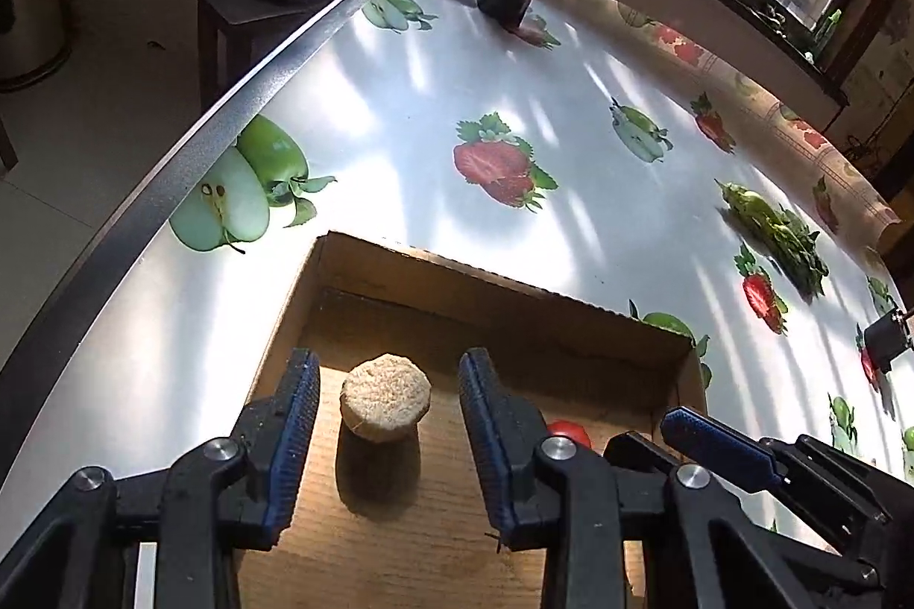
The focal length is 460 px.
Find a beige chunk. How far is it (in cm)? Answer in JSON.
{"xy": [385, 392], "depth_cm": 15.8}
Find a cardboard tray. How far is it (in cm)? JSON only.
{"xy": [385, 594], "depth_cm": 13.6}
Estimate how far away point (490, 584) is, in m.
0.144
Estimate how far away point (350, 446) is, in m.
0.170
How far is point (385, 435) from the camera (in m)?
0.156
